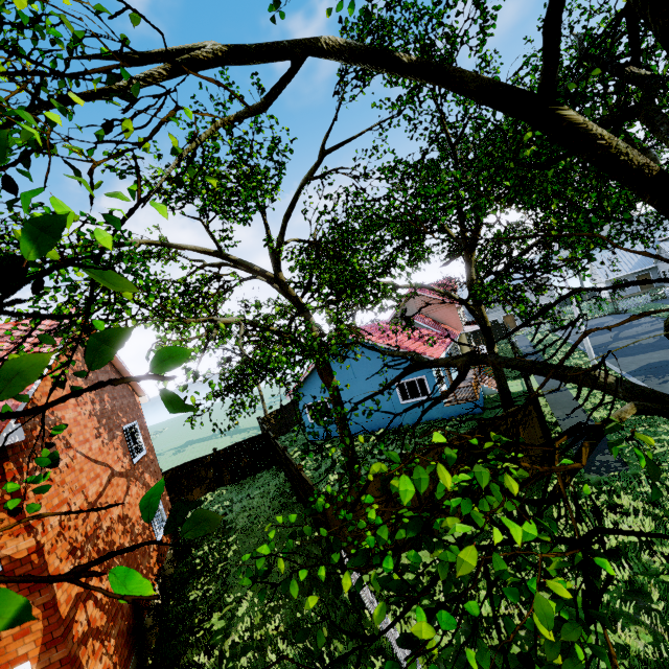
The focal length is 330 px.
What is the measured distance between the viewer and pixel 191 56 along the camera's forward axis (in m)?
3.45

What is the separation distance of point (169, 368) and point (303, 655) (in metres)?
9.35

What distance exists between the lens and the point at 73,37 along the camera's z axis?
2.60 metres

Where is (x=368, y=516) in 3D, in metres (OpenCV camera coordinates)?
(0.29, 1.53, 2.81)

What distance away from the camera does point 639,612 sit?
620 cm

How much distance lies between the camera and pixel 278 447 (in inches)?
705

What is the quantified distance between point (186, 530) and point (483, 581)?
31.4 feet

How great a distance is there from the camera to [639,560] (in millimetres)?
7316

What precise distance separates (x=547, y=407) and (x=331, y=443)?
42.6 feet

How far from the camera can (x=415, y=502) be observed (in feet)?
33.0

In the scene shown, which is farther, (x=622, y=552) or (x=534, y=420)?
(x=534, y=420)

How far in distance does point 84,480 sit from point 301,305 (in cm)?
821

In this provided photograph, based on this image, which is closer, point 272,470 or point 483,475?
point 483,475

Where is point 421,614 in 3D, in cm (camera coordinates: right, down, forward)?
(61, 197, 236)

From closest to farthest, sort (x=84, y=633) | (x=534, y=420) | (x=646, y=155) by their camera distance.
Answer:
(x=84, y=633) → (x=534, y=420) → (x=646, y=155)

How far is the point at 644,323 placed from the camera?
95.9 feet

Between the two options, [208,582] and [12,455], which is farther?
[208,582]

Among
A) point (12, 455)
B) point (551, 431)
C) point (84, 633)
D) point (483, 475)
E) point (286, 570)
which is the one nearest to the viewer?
point (483, 475)

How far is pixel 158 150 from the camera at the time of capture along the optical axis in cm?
741

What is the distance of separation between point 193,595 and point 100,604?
4.04m

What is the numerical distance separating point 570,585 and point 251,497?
17846mm

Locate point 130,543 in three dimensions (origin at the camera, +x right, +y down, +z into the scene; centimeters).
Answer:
(-596, 608, 975)

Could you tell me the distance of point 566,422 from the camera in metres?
14.9
